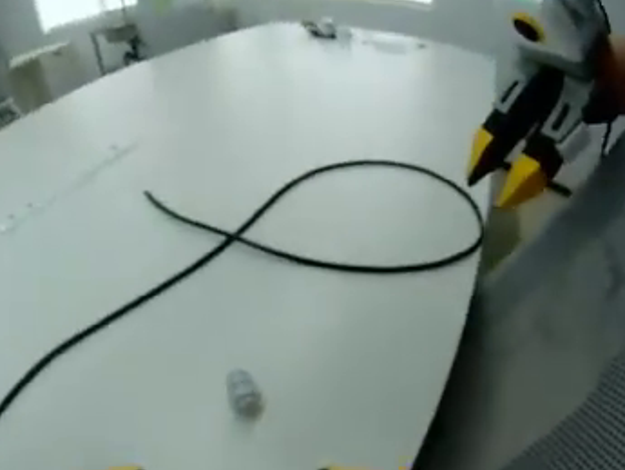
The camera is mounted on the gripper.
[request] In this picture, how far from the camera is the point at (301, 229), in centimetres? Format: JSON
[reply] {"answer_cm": 43.5}
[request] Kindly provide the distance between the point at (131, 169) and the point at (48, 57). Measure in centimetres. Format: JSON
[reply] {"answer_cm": 318.6}
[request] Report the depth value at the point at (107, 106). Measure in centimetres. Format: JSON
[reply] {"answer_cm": 83.9}
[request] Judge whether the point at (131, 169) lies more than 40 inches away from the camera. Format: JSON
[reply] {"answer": false}
